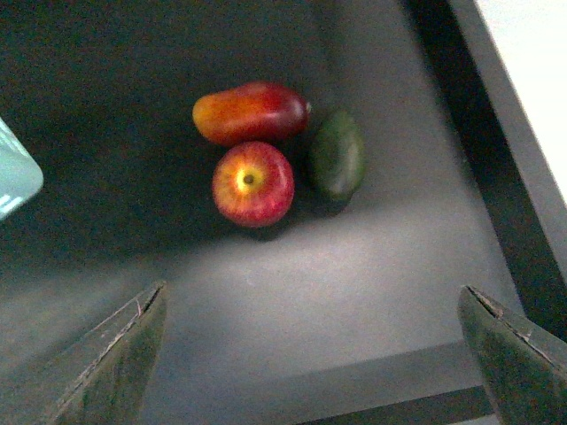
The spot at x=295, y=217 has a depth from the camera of 14.4 inches.
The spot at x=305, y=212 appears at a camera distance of 14.4 inches.
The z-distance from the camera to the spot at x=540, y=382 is 2.8 inches.
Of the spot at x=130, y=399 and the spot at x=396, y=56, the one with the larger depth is the spot at x=396, y=56.
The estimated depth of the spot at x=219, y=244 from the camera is 14.3 inches.
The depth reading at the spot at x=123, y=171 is 15.3 inches.
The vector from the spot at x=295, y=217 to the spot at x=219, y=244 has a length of 3.3 inches.
